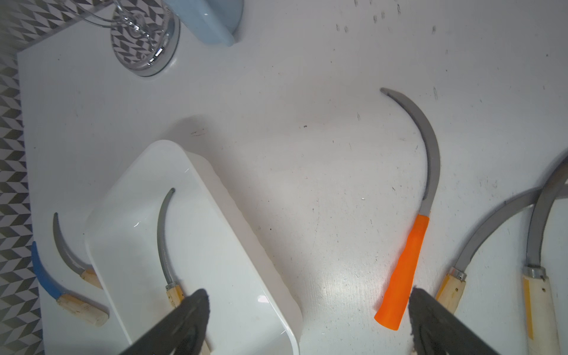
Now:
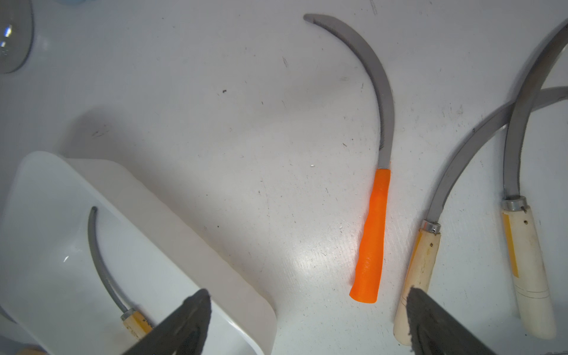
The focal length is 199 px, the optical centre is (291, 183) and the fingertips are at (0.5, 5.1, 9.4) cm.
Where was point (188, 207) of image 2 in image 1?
[250, 207]
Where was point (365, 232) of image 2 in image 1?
[398, 265]
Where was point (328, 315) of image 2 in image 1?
[349, 333]
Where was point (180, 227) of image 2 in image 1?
[242, 222]
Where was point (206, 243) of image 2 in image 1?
[258, 241]
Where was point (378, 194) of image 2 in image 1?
[415, 235]
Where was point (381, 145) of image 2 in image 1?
[425, 196]
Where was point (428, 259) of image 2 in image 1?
[452, 301]
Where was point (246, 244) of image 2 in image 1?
[290, 250]
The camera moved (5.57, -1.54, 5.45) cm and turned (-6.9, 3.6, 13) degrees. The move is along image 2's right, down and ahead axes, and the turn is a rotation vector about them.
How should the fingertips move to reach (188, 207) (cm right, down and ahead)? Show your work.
In image 1: (250, 207)
Lens distortion: small
Corrected for the turn = (250, 207) rotated by (6.9, -3.6, -13) degrees = (241, 193)
Shift in x = 241 - 188 = 53 px
Pixels from centre = 241 - 291 = -50 px
Depth = (focal length · move right - pixels from centre · move ahead) / shift = (199 · 5.57 - (-50) · 5.45) / 53 = (1108.43 - (-272.5)) / 53 = 1380.93 / 53 = 26.1 cm
Right of the camera = (x - centre x) · depth / focal length = (188 - 291) · 26.1 / 199 = -13.5 cm
Down from the camera = (y - centre y) · depth / focal length = (207 - 183) · 26.1 / 199 = 3.1 cm
From the fingertips = (right, down, depth) - fingertips = (-13.5, 3.1, 26.1) - (0.5, 5.1, 9.4) = (-14.0, -2.0, 16.7) cm
Is that point where the fingertips would close? no
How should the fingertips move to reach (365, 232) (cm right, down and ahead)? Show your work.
In image 1: (398, 265)
Lens distortion: small
Corrected for the turn = (398, 265) rotated by (6.9, -3.6, -13) degrees = (391, 214)
Shift in x = 391 - 365 = 26 px
Pixels from centre = 391 - 291 = 100 px
Depth = (focal length · move right - pixels from centre · move ahead) / shift = (199 · 5.57 - 100 · 5.45) / 26 = (1108.43 - 545) / 26 = 563.43 / 26 = 21.7 cm
Right of the camera ≈ 8.1 cm
Down from the camera ≈ 5.0 cm
From the fingertips = (right, down, depth) - fingertips = (8.1, 5.0, 21.7) - (0.5, 5.1, 9.4) = (7.6, -0.1, 12.3) cm
Is that point where the fingertips would close? no
